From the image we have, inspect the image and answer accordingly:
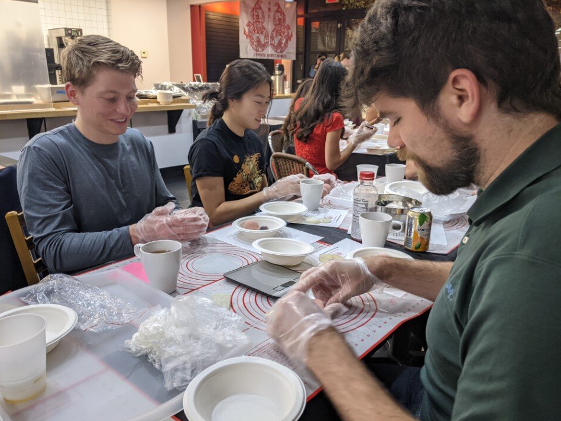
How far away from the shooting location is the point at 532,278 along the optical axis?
1.83ft

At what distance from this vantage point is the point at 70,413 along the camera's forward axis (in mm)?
705

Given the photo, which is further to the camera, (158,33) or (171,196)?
(158,33)

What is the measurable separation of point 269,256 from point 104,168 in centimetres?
89

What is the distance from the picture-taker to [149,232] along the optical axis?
4.85 feet

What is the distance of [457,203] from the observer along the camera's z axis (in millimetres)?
1983

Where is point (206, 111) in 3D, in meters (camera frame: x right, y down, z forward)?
(-1.06, -1.42, 5.83)

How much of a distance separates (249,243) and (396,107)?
32.0 inches

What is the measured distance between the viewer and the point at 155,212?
161 centimetres

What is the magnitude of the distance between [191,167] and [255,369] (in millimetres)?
1586

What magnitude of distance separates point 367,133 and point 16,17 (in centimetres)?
375

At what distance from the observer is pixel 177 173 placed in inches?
231

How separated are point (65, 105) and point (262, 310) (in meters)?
4.15

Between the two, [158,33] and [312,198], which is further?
[158,33]

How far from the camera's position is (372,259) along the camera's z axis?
121 cm

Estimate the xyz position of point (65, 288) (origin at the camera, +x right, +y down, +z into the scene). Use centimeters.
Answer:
(-57, 21, 107)

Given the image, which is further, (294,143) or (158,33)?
(158,33)

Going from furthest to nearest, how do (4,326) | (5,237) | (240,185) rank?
(240,185) → (5,237) → (4,326)

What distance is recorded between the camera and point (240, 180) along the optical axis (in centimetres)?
230

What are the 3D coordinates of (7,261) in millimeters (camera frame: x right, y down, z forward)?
(-996, 187, 1482)

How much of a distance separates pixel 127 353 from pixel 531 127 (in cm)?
93

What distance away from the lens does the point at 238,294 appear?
1.14 meters

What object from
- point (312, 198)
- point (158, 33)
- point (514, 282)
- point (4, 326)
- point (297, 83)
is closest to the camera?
point (514, 282)
